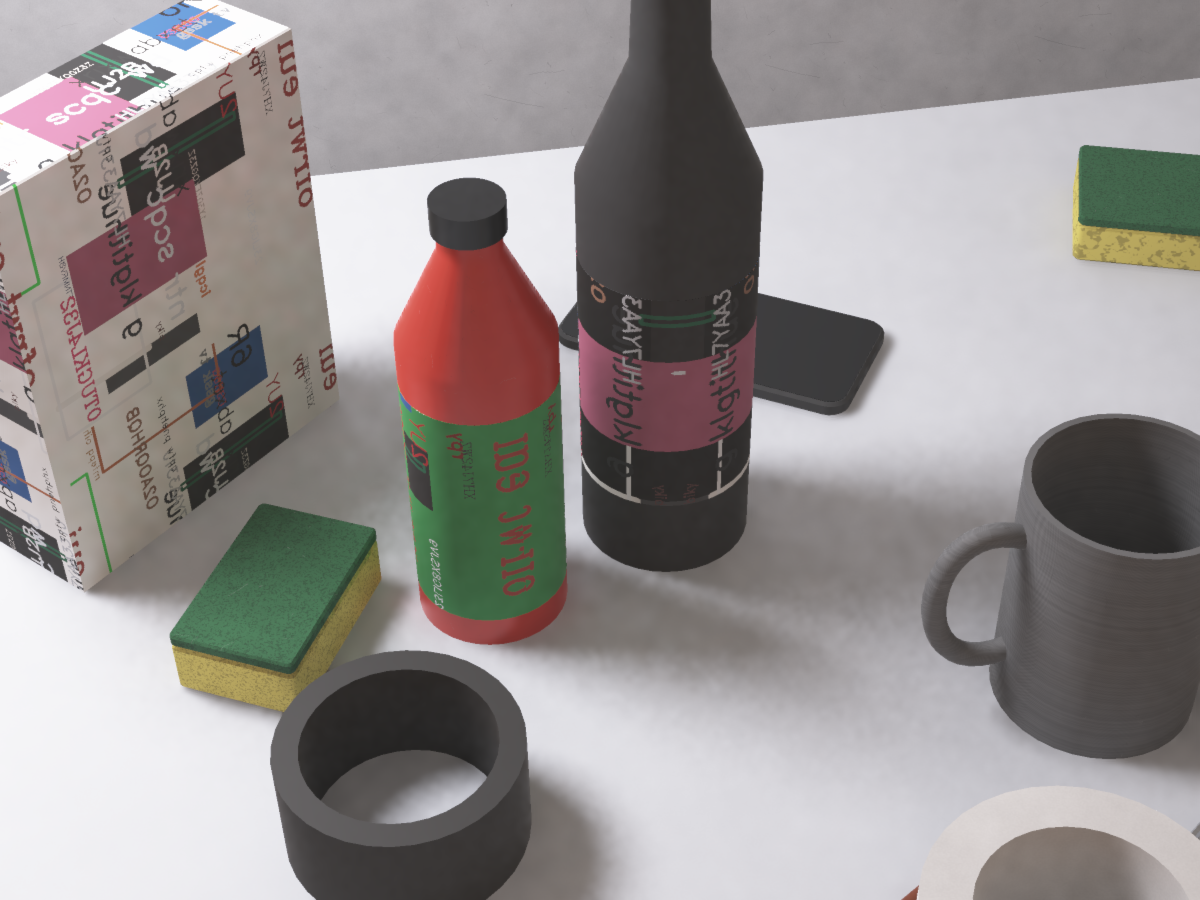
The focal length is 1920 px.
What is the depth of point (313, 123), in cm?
141.8
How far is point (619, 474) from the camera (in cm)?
83.2
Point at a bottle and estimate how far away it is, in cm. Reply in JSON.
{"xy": [482, 427], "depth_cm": 75.0}
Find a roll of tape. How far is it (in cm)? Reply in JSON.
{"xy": [388, 722], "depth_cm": 77.2}
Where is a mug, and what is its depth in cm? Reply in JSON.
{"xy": [1084, 602], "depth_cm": 72.7}
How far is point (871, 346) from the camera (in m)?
0.972
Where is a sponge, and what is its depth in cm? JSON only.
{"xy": [276, 607], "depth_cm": 80.3}
